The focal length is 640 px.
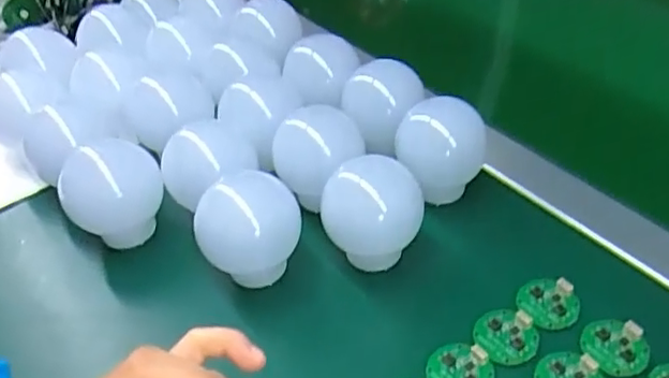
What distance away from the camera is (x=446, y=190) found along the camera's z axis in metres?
0.42

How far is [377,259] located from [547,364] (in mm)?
110

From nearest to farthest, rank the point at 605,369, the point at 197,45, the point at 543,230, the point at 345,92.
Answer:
1. the point at 605,369
2. the point at 543,230
3. the point at 345,92
4. the point at 197,45

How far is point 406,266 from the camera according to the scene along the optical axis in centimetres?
39.7

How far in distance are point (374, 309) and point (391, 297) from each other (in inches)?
0.54

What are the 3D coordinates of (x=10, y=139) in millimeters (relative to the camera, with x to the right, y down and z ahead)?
(-220, -34, 450)

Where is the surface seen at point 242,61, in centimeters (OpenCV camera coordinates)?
(-6.6, -9.2, 47.2)

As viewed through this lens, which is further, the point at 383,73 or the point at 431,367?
the point at 383,73

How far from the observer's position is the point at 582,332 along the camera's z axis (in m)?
0.35

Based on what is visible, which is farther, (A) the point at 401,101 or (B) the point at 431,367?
(A) the point at 401,101

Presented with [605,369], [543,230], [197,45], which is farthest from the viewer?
[197,45]

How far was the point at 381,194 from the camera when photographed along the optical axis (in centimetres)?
36.5

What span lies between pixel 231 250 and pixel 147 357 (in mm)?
151

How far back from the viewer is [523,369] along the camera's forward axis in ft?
1.10

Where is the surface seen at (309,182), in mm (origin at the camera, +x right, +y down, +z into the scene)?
(-16, -4, 417)

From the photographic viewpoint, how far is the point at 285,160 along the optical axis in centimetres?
42.3

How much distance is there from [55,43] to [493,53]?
75.0cm

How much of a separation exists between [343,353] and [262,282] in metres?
0.06

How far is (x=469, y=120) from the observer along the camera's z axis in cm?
42.9

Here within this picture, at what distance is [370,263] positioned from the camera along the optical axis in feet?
1.25

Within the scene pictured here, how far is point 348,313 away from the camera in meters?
0.38
